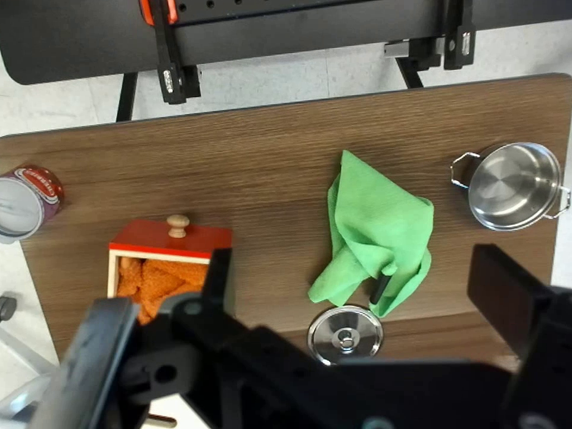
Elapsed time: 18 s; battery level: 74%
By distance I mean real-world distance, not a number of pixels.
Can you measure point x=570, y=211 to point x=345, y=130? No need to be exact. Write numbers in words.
one hundred seven centimetres
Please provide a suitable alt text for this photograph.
A robot's view of a wooden table holding a green cloth, a metal pot, a lid, a can and a small box with orange fabric.
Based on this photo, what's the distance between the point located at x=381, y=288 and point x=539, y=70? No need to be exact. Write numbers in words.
ninety-three centimetres
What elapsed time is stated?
The stated elapsed time is 18 s.
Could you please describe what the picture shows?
The picture looks down on a brown wooden table bearing a crumpled green cloth with a dark object on it, a shiny two-handled pot, a round metal lid, a can, and a box with a red top and orange fabric inside, with dark gripper parts in the foreground.
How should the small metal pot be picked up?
It should be grasped by one of its side handles or by its rim and kept level while it is lifted.
